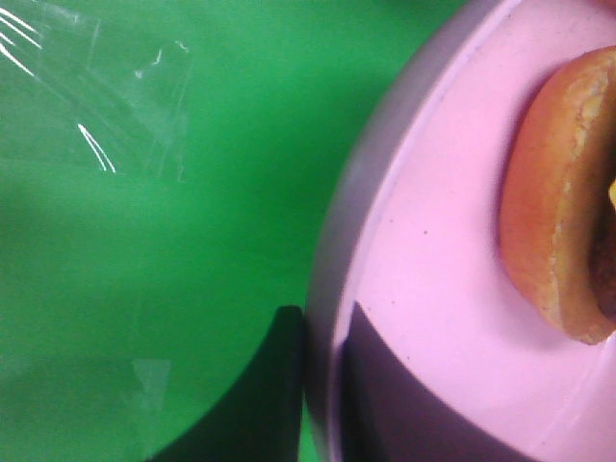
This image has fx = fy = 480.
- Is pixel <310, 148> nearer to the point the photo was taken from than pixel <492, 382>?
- no
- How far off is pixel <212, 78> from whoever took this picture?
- ~206 millimetres
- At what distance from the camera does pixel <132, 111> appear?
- ~193 millimetres
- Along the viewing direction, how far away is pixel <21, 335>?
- ~196 millimetres
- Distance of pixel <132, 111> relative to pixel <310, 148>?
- ~87 millimetres
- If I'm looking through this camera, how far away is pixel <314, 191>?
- ~250 millimetres
